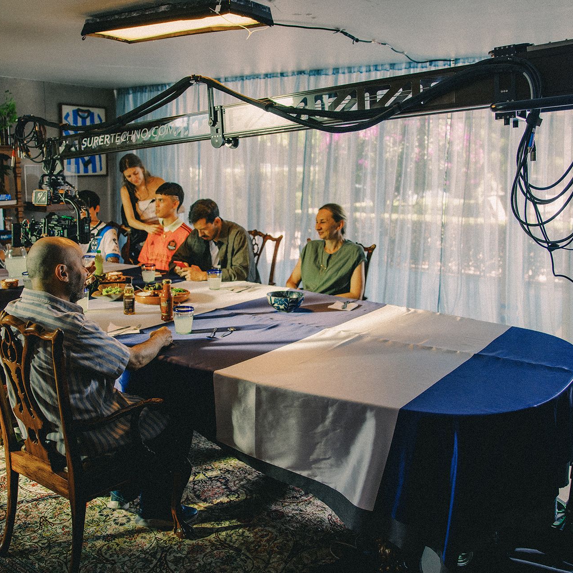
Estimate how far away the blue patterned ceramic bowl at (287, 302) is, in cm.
264.1
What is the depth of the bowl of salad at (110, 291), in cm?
293.0
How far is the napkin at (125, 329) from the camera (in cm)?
234.8
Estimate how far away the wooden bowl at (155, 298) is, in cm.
281.1
